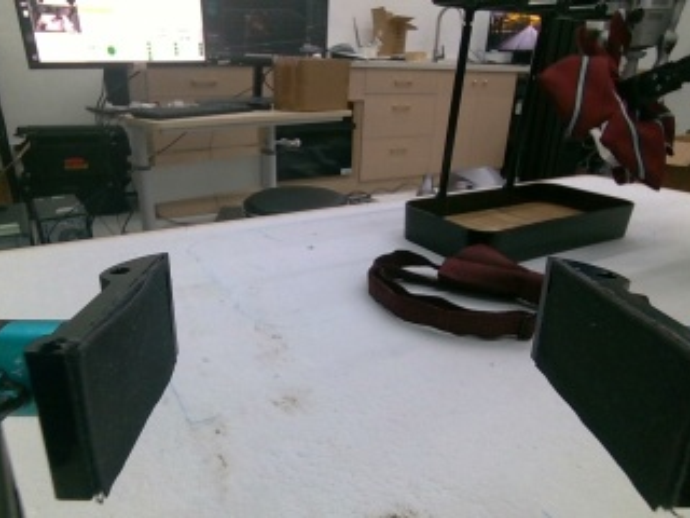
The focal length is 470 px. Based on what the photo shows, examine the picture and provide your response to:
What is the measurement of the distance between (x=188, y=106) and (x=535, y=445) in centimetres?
155.6

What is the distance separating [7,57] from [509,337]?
9.940 feet

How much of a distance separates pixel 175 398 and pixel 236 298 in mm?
99

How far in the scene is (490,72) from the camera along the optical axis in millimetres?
3102

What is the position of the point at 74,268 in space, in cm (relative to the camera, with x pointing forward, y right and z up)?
(33.0, -20.0, -0.7)

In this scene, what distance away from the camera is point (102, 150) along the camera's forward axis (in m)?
2.396

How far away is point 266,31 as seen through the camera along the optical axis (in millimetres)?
1818

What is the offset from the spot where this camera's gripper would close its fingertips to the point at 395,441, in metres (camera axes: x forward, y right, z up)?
(0.074, 0.019, -0.065)

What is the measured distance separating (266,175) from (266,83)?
15.47 inches

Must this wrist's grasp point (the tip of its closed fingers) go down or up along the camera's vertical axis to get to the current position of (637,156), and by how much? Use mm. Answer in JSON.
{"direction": "up", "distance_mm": 88}

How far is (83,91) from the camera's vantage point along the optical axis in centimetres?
257.6

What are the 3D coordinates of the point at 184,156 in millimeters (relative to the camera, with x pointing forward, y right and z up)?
(2412, -852, 541)

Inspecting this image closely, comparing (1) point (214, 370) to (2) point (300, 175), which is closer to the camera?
(1) point (214, 370)

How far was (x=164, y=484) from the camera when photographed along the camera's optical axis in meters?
0.160

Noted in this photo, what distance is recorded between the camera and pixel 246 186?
2.077 m

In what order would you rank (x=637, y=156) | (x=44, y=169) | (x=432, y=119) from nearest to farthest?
1. (x=637, y=156)
2. (x=44, y=169)
3. (x=432, y=119)

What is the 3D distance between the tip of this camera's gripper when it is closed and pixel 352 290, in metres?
0.201

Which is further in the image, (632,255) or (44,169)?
(44,169)

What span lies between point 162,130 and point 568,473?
1363 millimetres

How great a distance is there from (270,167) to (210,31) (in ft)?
1.907

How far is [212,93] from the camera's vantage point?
7.844 ft

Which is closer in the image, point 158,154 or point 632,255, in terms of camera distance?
point 632,255

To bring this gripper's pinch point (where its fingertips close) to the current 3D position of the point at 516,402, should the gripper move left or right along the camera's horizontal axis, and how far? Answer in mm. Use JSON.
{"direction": "right", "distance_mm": 75}

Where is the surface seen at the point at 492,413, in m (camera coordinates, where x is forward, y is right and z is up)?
(0.207, 0.063, -0.066)

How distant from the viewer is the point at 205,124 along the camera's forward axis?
4.525ft

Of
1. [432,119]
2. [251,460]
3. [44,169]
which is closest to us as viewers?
[251,460]

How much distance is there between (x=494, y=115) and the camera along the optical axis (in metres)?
3.221
